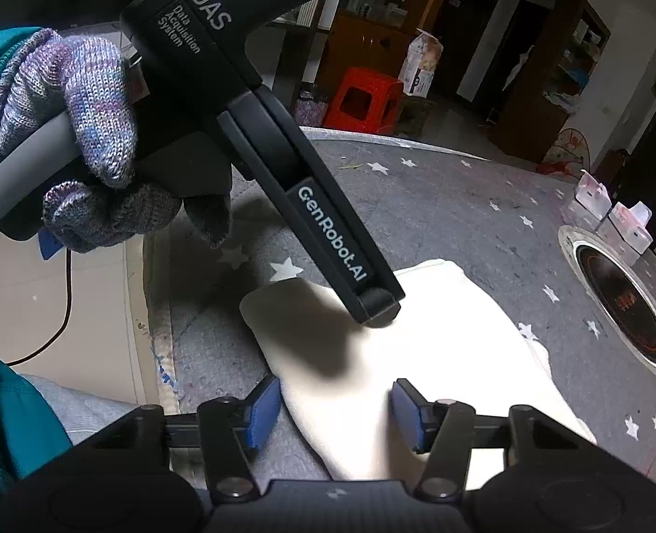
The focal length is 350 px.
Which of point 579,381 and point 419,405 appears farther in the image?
point 579,381

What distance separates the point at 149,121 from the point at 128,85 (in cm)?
1.7

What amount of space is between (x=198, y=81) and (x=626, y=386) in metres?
0.418

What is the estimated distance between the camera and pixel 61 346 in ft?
2.456

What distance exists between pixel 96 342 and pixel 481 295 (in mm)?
968

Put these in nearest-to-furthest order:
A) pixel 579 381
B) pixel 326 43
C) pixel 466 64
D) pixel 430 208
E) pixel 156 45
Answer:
pixel 156 45
pixel 579 381
pixel 430 208
pixel 326 43
pixel 466 64

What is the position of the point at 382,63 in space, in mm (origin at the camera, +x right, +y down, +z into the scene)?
(343, -1325, 1964)

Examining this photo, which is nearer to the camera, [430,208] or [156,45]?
[156,45]

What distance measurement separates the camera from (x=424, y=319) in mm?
205

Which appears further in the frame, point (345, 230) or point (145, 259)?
point (145, 259)

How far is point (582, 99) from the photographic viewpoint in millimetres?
2916

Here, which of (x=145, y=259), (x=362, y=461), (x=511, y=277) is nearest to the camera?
(x=362, y=461)

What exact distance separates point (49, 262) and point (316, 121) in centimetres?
149.7

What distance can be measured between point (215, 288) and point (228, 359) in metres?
0.049

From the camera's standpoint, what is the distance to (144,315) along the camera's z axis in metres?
0.175

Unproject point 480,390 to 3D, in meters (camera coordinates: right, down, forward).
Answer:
(0.088, 0.070, 0.178)

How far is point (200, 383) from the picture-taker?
6.17 inches

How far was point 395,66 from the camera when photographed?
2.001 m

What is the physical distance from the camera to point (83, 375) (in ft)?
2.349

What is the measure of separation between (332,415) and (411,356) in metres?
0.058

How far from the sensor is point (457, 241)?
317mm

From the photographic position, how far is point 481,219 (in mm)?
370

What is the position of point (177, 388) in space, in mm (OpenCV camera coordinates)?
(-75, 58, 151)
